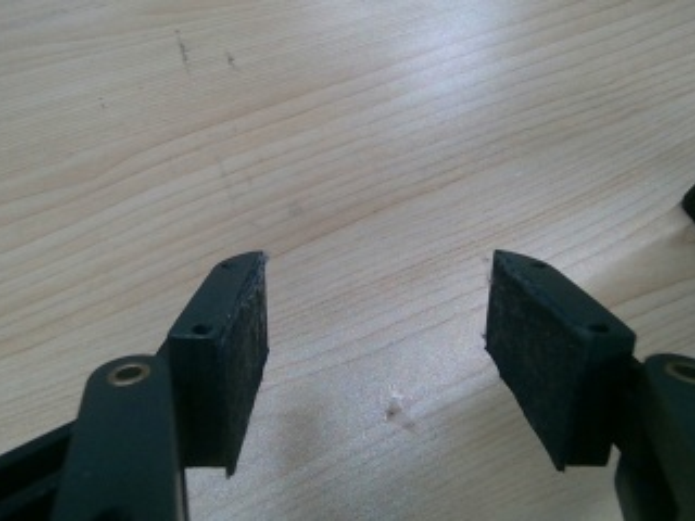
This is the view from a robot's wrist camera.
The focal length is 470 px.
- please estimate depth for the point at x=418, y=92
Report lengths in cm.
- 21 centimeters
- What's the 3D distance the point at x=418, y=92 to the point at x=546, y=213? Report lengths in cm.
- 8 centimeters
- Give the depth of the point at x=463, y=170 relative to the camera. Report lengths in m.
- 0.18 meters
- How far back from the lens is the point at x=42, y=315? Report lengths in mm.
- 158 millimeters
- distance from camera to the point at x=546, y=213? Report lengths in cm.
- 17 centimeters
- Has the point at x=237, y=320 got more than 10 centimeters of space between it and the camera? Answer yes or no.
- No
